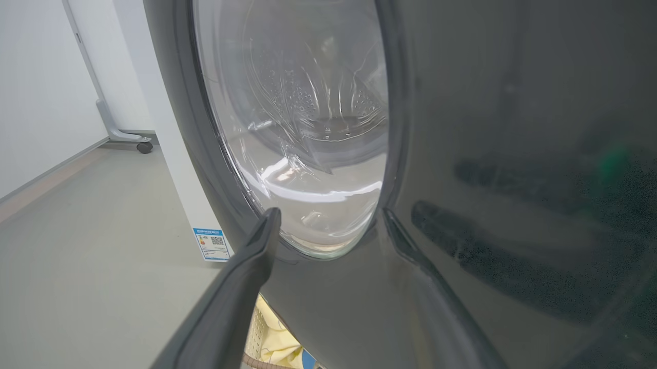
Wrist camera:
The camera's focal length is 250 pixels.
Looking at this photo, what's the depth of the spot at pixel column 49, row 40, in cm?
80.6cm
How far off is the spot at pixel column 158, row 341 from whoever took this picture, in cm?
48.3cm
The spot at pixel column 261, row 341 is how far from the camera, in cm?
44.9cm
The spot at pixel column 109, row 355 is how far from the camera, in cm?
45.6cm
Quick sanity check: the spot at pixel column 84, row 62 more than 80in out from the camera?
No
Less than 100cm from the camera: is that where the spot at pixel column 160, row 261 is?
Yes
